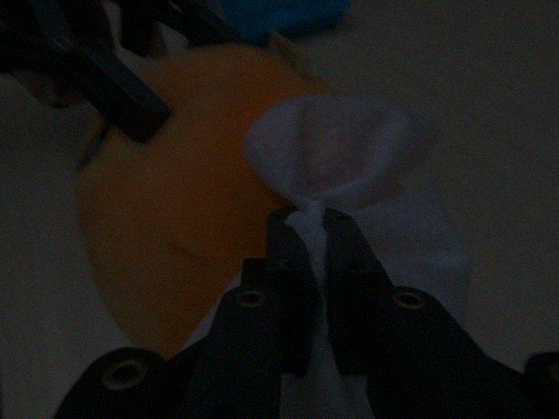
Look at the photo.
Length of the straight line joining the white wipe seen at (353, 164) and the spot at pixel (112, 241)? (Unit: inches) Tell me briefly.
3.5 inches or so.
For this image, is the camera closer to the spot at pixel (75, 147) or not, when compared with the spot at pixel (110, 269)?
no
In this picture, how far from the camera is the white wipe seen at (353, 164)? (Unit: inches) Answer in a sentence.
It's 5.2 inches away.
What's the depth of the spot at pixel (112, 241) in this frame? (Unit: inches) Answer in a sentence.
Its depth is about 5.2 inches.
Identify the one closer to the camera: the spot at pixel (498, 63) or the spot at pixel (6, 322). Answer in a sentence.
The nearer one is the spot at pixel (6, 322).
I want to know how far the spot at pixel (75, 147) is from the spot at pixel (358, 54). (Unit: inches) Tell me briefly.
approx 9.7 inches
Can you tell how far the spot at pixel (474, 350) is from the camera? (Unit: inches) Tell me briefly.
Close to 2.2 inches.
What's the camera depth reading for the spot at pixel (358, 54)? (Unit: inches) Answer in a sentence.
I'd say 13.2 inches.
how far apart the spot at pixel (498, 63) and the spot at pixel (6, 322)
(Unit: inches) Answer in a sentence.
I get 15.2 inches.
